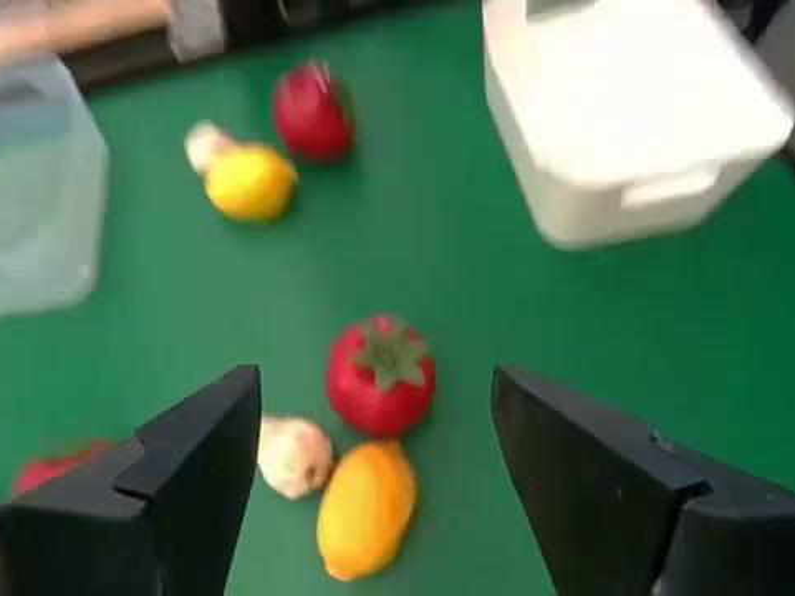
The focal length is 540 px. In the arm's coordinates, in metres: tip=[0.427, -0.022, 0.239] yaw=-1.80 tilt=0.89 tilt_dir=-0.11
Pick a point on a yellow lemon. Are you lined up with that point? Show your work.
Yellow lemon: at (371, 490)
Spot straight below the gripper: (411, 543)
Offset right in the picture ≈ -0.018 m
Offset up in the picture ≈ 0.020 m
Picture right, in the arm's axes = (cos(yaw), sin(yaw)) = (cos(-1.80), sin(-1.80)) = (-0.227, -0.974)
Picture up, in the arm's axes = (-sin(yaw), cos(yaw)) = (0.974, -0.227)
Move = offset right × picture right + offset up × picture up = -0.018 × (-0.227, -0.974) + 0.020 × (0.974, -0.227) = (0.024, 0.013) m
Target = tip + move = (0.427, -0.022) + (0.024, 0.013) = (0.451, -0.009) m
Distance to move = √(0.024² + 0.013²) = 0.027 m
Lined up (within 0.02 m)? 0.027 ≥ 0.02, so no
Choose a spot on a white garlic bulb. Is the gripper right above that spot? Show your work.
White garlic bulb: at (293, 457)
Spot straight below the gripper: (411, 543)
Offset right in the picture ≈ -0.062 m
Offset up in the picture ≈ 0.042 m
Picture right, in the arm's axes = (cos(yaw), sin(yaw)) = (cos(-1.80), sin(-1.80)) = (-0.227, -0.974)
Picture up, in the arm's axes = (-sin(yaw), cos(yaw)) = (0.974, -0.227)
Move = offset right × picture right + offset up × picture up = -0.062 × (-0.227, -0.974) + 0.042 × (0.974, -0.227) = (0.055, 0.051) m
Target = tip + move = (0.427, -0.022) + (0.055, 0.051) = (0.482, 0.029) m
Distance to move = √(0.055² + 0.051²) = 0.075 m
Lined up (within 0.02 m)? 0.075 ≥ 0.02, so no
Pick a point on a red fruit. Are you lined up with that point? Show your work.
Red fruit: at (383, 366)
Spot straight below the gripper: (411, 543)
Offset right in the picture ≈ -0.008 m
Offset up in the picture ≈ 0.083 m
Picture right, in the arm's axes = (cos(yaw), sin(yaw)) = (cos(-1.80), sin(-1.80)) = (-0.227, -0.974)
Picture up, in the arm's axes = (-sin(yaw), cos(yaw)) = (0.974, -0.227)
Move = offset right × picture right + offset up × picture up = -0.008 × (-0.227, -0.974) + 0.083 × (0.974, -0.227) = (0.083, -0.011) m
Target = tip + move = (0.427, -0.022) + (0.083, -0.011) = (0.510, -0.033) m
Distance to move = √(0.083² + (-0.011)²) = 0.084 m
Lined up (within 0.02 m)? 0.084 ≥ 0.02, so no
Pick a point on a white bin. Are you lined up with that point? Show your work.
White bin: at (640, 106)
Spot straight below the gripper: (411, 543)
Offset right in the picture ≈ 0.161 m
Offset up in the picture ≈ 0.236 m
Picture right, in the arm's axes = (cos(yaw), sin(yaw)) = (cos(-1.80), sin(-1.80)) = (-0.227, -0.974)
Picture up, in the arm's axes = (-sin(yaw), cos(yaw)) = (0.974, -0.227)
Move = offset right × picture right + offset up × picture up = 0.161 × (-0.227, -0.974) + 0.236 × (0.974, -0.227) = (0.193, -0.210) m
Target = tip + move = (0.427, -0.022) + (0.193, -0.210) = (0.620, -0.232) m
Distance to move = √(0.193² + (-0.210)²) = 0.285 m
Lined up (within 0.02 m)? 0.285 ≥ 0.02, so no
